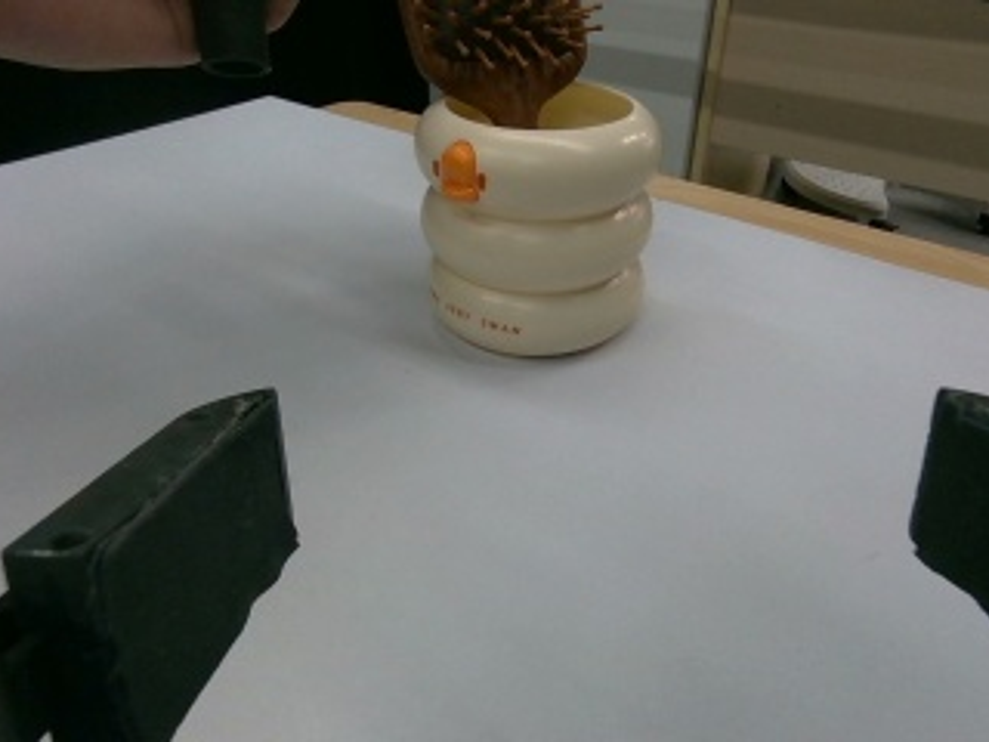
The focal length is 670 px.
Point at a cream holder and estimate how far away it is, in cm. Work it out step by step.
Position in the image: (539, 214)
Edge pixels: (425, 229), (650, 211)
Apparent size = sqrt((650 - 425)^2 + (229 - 211)^2) = 226 px
Actual size ≈ 9.5 cm
Distance from the camera = focal length * actual size / apparent size = 670 * 9.5 / 226 = 28.2 cm
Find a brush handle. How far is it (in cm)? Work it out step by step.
Position in the image: (224, 32)
Edge pixels: (199, 38), (267, 38)
Apparent size = 267 - 199 = 68 px
Actual size ≈ 2.4 cm
Distance from the camera = focal length * actual size / apparent size = 670 * 2.4 / 68 = 23.6 cm
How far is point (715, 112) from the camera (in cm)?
145.1
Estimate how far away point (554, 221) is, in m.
0.261
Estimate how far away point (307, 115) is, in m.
0.584
